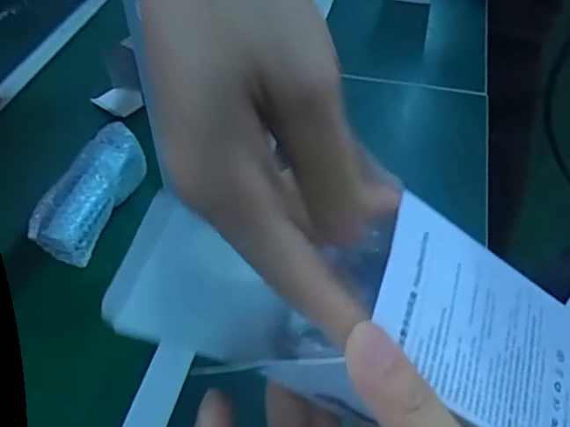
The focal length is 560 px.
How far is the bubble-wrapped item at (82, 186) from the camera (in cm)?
67.2
